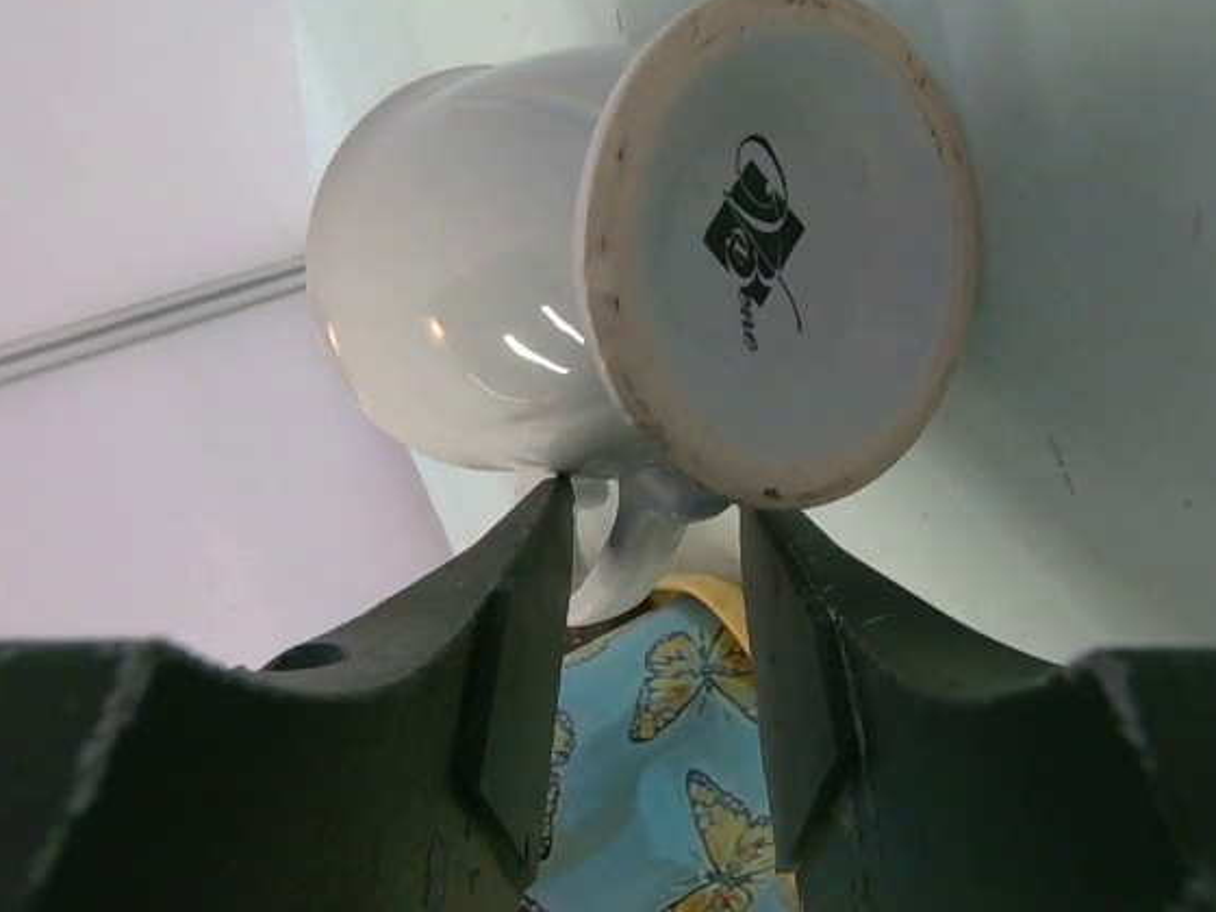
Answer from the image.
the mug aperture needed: 10 centimeters.
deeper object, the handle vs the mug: The handle.
